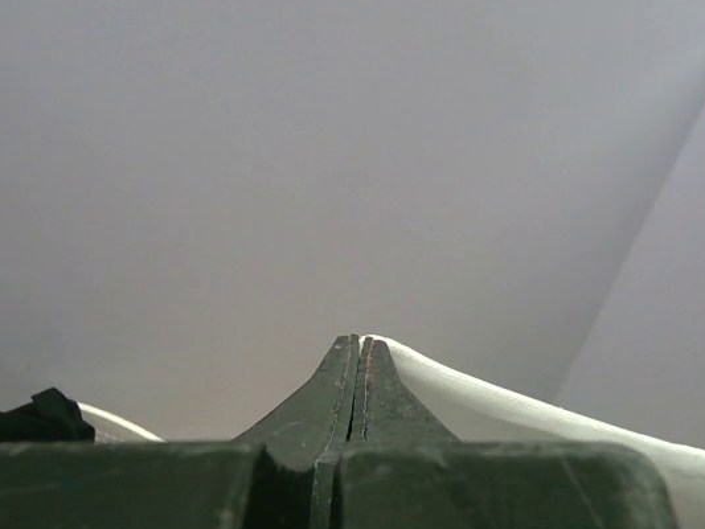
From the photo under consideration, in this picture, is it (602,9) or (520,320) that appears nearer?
(602,9)

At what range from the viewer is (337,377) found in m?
0.107

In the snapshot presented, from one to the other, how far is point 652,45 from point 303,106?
543mm

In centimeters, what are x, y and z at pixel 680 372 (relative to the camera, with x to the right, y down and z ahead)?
(57.0, 18.7, 85.2)

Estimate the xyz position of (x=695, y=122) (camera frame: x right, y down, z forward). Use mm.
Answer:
(591, -246, 863)

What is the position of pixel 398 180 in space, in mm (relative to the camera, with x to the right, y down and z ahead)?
(67, -119, 741)

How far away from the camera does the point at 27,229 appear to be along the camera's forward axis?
62.2 cm

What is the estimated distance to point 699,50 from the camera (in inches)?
31.28

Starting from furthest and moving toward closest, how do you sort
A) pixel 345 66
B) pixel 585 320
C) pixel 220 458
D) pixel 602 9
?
pixel 585 320, pixel 602 9, pixel 345 66, pixel 220 458

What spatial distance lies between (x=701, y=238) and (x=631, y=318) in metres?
0.190

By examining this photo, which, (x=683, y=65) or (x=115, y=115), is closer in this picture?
(x=115, y=115)

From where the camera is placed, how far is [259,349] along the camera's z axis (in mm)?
803

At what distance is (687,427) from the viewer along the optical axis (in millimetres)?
827

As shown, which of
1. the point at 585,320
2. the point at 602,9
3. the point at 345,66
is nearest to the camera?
the point at 345,66

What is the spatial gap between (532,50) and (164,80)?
0.480m

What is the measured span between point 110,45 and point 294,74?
19.6 cm

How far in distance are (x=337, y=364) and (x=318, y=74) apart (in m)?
0.583

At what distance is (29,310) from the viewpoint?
0.666 meters

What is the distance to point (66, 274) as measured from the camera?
2.166 ft

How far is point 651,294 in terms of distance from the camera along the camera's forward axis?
3.014ft

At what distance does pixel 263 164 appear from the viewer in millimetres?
673

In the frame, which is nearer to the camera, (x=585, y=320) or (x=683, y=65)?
(x=683, y=65)

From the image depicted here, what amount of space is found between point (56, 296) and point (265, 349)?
0.290m
